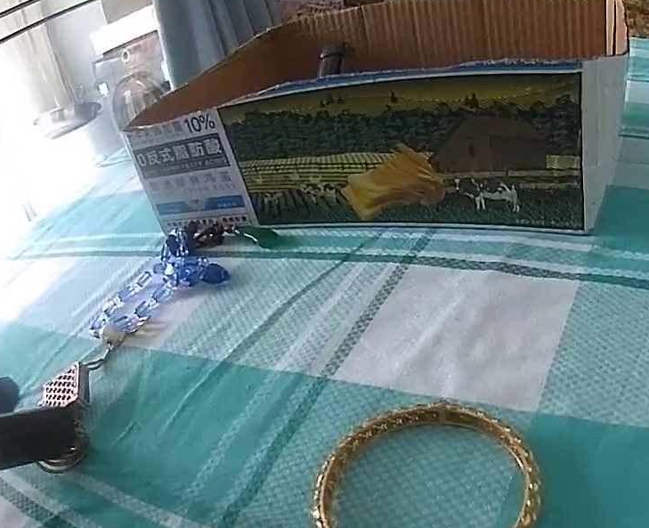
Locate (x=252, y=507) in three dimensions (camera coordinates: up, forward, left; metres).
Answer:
(-0.076, 0.163, 0.026)

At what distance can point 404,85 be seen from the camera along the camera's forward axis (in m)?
0.238

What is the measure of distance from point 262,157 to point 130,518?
19.5cm

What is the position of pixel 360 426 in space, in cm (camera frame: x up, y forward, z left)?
(-5.3, 17.3, -1.1)

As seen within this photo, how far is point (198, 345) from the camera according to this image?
0.249m

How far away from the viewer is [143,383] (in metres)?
0.238

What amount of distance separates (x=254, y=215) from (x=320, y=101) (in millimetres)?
90

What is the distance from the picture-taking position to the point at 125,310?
0.303 meters

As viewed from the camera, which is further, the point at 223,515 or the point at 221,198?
the point at 221,198

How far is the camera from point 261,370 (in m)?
0.221

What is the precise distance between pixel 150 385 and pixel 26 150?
3156 millimetres

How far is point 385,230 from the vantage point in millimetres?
288

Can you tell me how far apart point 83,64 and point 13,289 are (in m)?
2.978

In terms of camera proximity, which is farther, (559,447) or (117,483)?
(117,483)

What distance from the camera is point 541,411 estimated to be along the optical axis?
162 mm

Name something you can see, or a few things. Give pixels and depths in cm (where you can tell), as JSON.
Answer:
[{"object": "open cardboard box", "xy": [387, 147], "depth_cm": 26.2}, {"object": "gold bangle", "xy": [428, 499]}]

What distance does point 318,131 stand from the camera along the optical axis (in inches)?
10.77

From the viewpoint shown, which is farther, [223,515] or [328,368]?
[328,368]
